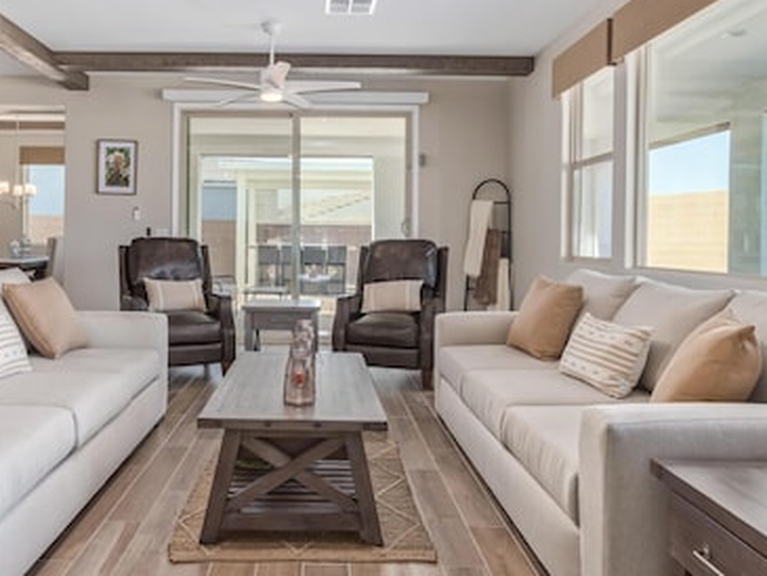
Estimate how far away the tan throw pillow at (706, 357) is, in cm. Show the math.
Edge pixels: (658, 376), (760, 376)
Real span ≈ 29.4 cm
Apparent span = 760 − 658 = 102 px
Focal length ≈ 690 px
Depth = focal length × real span / apparent span = 690 × 29.4 / 102 = 198.9 cm
